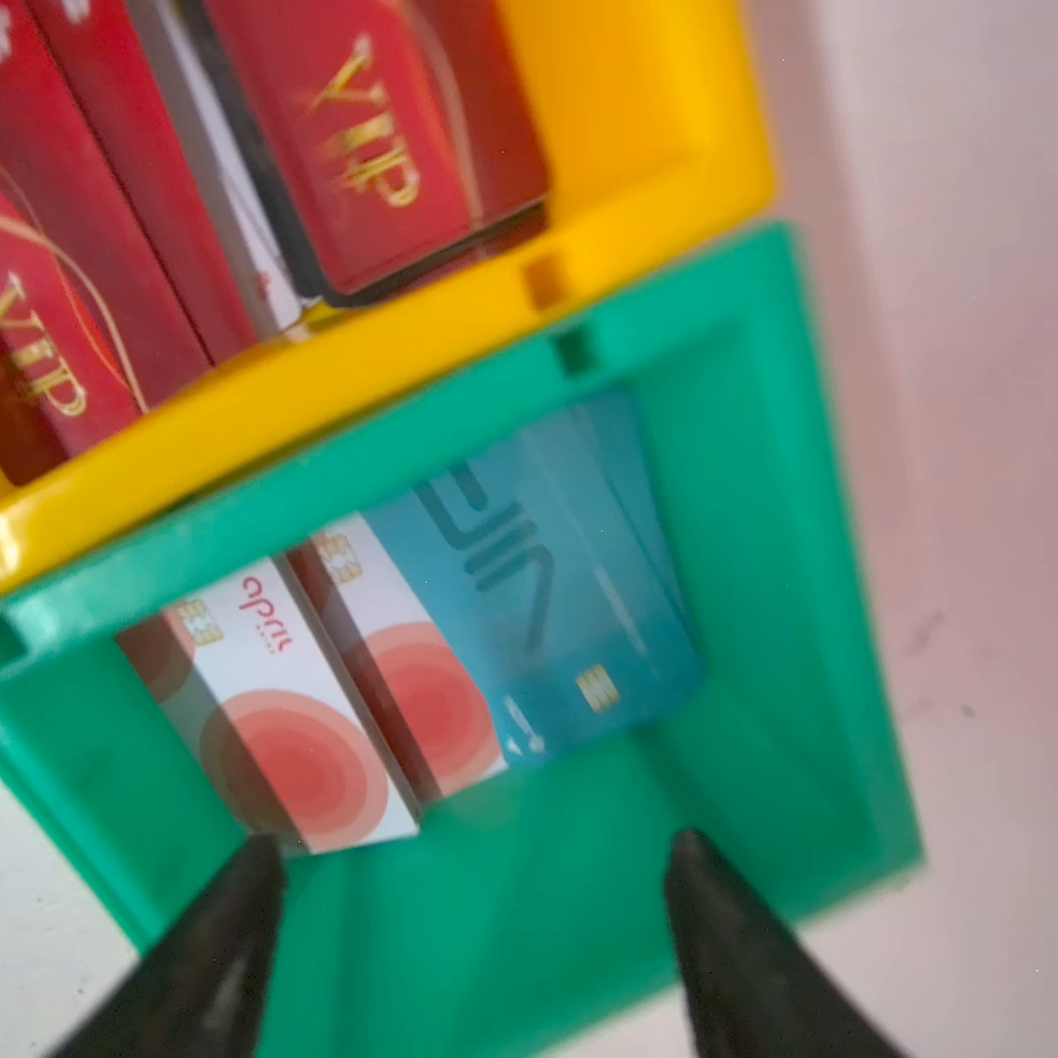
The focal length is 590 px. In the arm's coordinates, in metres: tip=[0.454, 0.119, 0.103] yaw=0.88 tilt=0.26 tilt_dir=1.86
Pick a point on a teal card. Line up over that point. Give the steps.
Teal card: at (542, 596)
Going straight down, the gripper lands at: (435, 660)
Offset right in the picture: about 0.027 m
Offset up in the picture: about 0.019 m
Picture right, in the arm's axes = (cos(yaw), sin(yaw)) = (cos(0.88), sin(0.88)) = (0.637, 0.771)
Picture up, in the arm's axes = (-sin(yaw), cos(yaw)) = (-0.771, 0.637)
Move = offset right * picture right + offset up * picture up = 0.027 * (0.637, 0.771) + 0.019 * (-0.771, 0.637) = (0.003, 0.033) m
Target = tip + move = (0.454, 0.119) + (0.003, 0.033) = (0.457, 0.152) m
Distance to move = sqrt(0.003^2 + 0.033^2) = 0.033 m
Lined up to begin with (within 0.02 m)? 0.033 >= 0.02, so no
